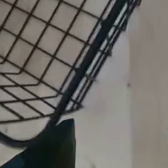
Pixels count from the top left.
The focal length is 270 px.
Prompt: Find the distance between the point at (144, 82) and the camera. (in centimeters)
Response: 25.0 cm

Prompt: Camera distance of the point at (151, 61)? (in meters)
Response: 0.251 m

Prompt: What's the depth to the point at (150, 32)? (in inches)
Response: 10.0 in

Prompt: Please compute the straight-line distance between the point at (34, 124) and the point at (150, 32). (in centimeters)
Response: 14.6 cm

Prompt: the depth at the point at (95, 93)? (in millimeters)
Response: 263 mm

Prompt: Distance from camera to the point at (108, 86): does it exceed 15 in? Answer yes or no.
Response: no

